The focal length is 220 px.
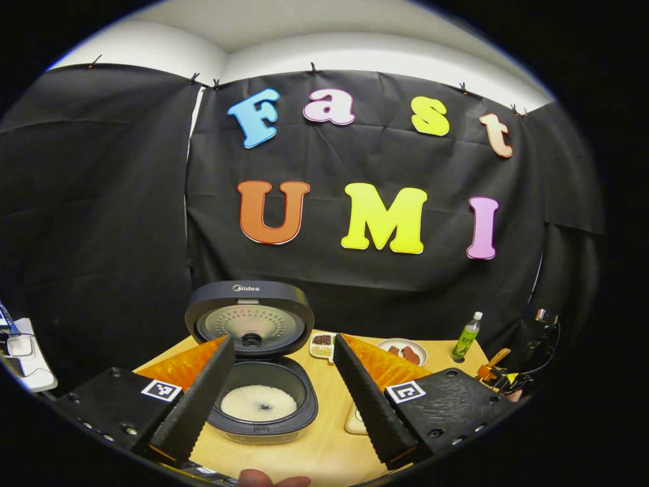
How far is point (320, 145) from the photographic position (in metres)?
0.860

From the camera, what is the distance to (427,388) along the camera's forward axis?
0.065 metres

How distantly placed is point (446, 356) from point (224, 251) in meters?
1.097

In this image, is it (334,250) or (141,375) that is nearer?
(141,375)

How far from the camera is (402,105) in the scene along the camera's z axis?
76.4 centimetres

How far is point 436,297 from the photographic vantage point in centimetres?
81.7

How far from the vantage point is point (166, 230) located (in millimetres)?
824

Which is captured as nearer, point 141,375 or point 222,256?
point 141,375

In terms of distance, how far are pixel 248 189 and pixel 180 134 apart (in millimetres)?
529

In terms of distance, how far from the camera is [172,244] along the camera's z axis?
34.00 inches

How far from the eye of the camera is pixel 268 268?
37.93 inches

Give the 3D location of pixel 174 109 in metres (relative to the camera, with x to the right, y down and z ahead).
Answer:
(-0.723, -0.794, 0.694)

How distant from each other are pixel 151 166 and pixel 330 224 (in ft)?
2.899

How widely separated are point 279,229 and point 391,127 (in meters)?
0.734

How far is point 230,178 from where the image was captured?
92.3 centimetres

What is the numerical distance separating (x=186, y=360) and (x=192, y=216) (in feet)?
3.496

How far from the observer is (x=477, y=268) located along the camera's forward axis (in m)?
0.756

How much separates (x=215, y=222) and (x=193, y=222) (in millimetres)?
139

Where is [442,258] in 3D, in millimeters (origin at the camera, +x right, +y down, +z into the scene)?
(494, 68, 802)

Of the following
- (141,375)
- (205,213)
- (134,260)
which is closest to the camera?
(141,375)

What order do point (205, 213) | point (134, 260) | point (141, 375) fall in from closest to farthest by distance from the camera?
point (141, 375)
point (134, 260)
point (205, 213)

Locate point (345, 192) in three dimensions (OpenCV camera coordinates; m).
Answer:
(0.091, -0.242, 0.883)
